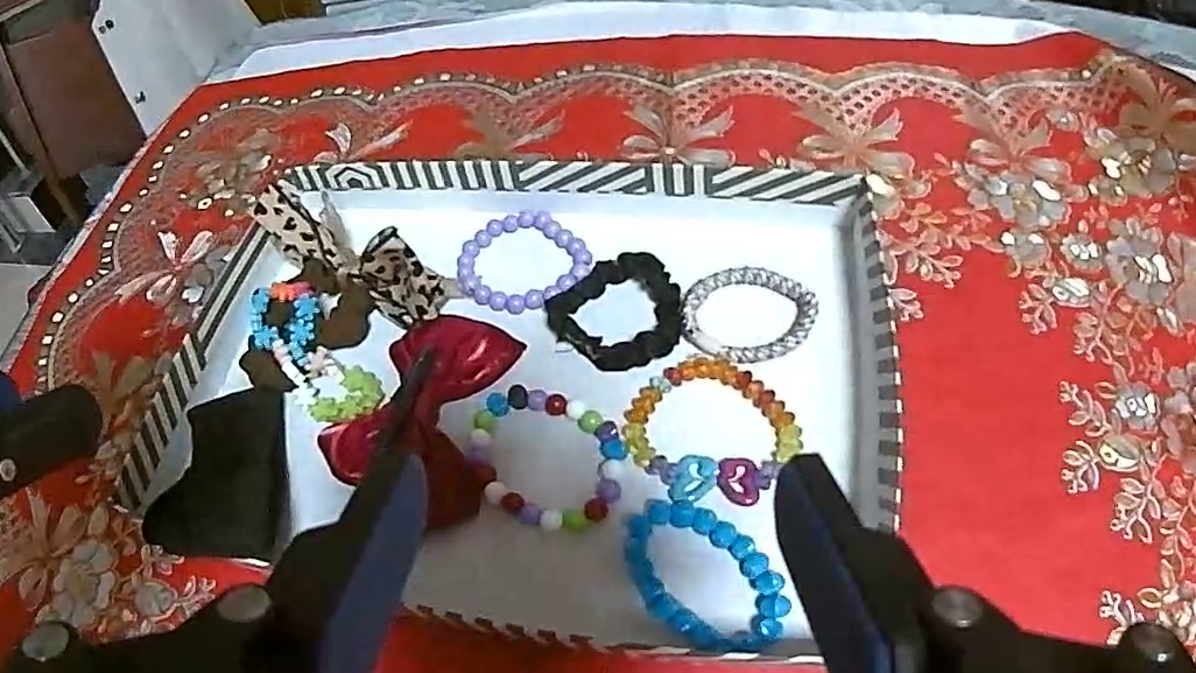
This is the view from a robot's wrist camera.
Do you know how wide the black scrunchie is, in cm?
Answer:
Roughly 5.7 cm.
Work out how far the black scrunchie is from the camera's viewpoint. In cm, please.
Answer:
Roughly 34.6 cm.
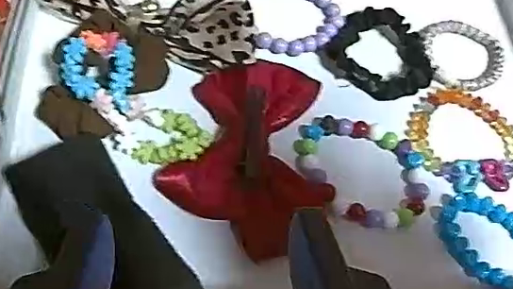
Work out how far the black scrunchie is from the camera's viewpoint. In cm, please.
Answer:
Roughly 33.0 cm.
